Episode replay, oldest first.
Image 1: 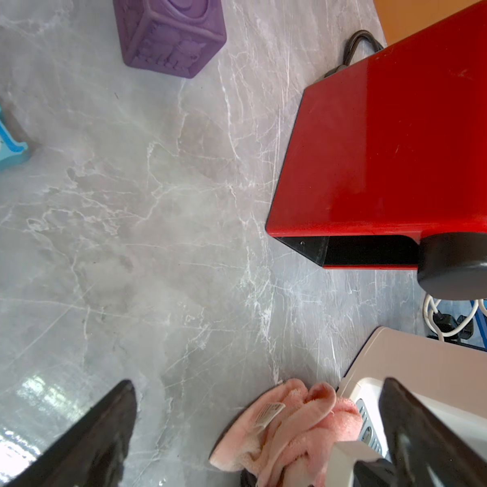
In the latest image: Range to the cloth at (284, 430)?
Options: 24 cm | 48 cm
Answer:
24 cm
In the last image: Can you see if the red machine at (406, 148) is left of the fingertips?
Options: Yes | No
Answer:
No
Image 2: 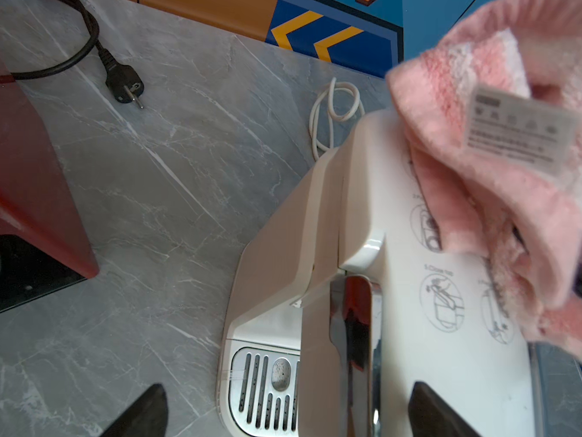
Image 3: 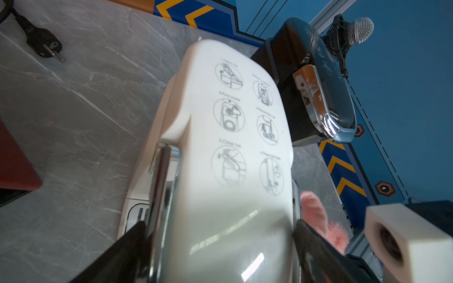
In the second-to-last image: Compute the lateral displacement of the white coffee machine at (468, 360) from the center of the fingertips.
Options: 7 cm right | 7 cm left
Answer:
7 cm right
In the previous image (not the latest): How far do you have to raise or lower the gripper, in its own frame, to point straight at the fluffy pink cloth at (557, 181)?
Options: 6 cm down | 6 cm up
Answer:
6 cm up
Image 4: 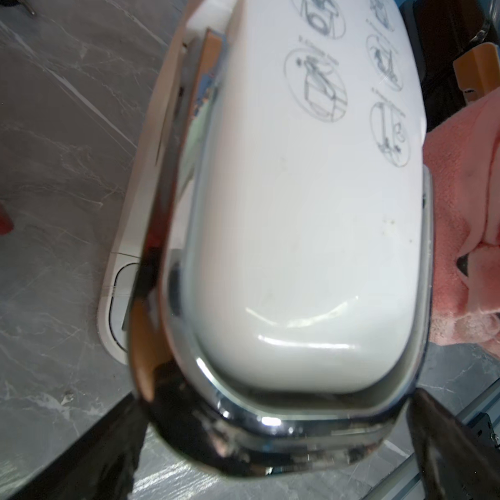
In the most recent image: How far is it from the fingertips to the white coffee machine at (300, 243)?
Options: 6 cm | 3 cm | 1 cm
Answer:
6 cm
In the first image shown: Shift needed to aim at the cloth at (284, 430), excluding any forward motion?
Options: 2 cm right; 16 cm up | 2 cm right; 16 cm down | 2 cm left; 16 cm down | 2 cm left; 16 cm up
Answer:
2 cm right; 16 cm down
